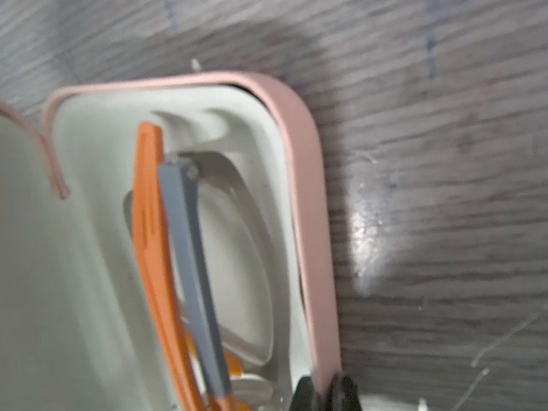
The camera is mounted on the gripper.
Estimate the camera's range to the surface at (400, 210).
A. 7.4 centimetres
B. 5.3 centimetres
A
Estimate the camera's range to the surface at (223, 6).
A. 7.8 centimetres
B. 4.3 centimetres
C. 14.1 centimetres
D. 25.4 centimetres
A
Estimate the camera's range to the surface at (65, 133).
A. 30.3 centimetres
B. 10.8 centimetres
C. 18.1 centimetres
B
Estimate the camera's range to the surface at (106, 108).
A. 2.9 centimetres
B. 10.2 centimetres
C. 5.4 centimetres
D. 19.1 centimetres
B
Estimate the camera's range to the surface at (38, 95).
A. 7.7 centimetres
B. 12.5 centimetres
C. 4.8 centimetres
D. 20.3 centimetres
B
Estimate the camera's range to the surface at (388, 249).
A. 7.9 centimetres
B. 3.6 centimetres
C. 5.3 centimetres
A
